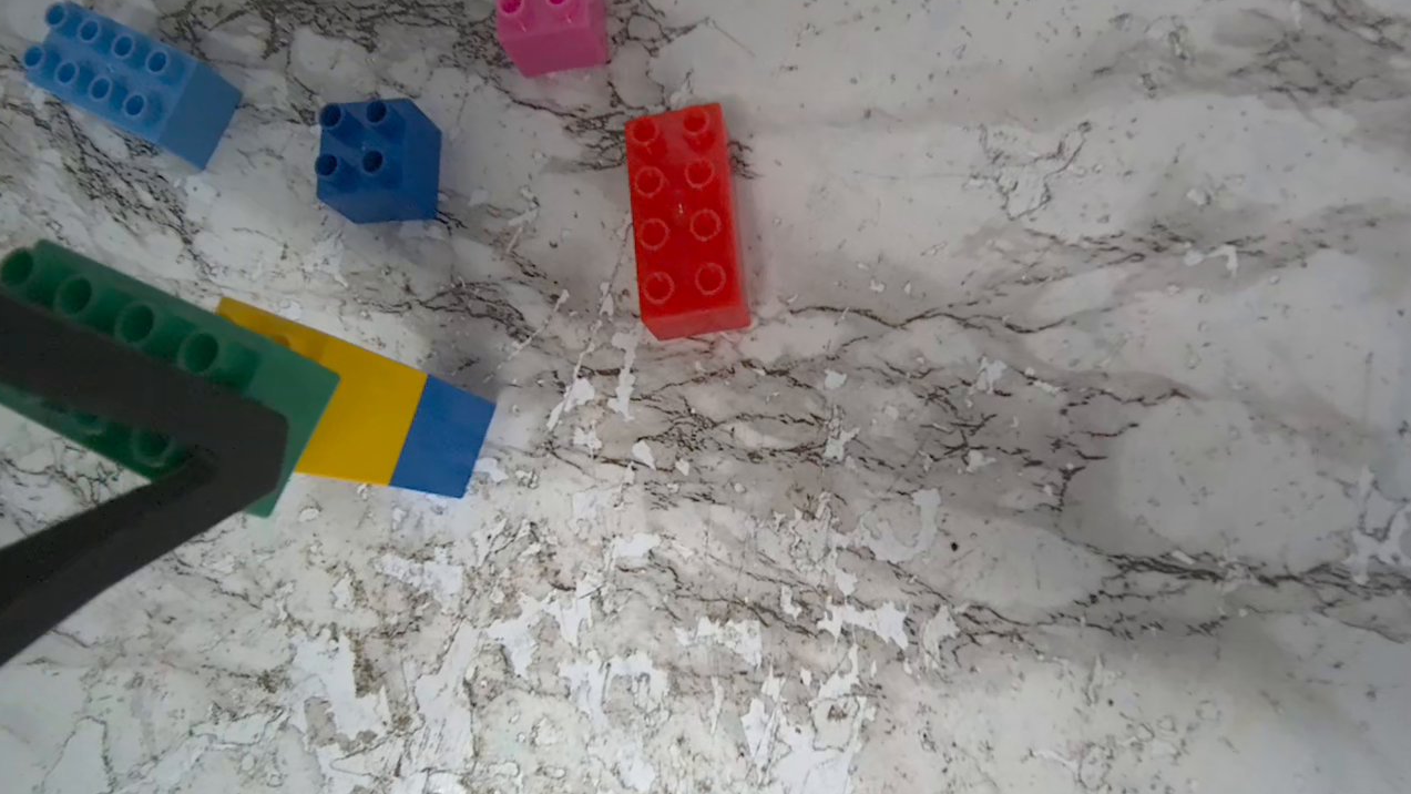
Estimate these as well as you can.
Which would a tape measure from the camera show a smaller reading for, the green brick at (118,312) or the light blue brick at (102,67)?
the green brick

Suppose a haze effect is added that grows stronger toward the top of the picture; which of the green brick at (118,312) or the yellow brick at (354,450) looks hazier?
the green brick

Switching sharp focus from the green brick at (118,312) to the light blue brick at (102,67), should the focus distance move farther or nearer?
farther

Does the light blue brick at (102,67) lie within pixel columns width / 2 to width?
no

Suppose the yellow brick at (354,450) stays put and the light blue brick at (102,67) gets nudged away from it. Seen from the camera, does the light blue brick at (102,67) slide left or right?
left

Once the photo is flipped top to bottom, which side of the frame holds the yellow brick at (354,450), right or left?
left

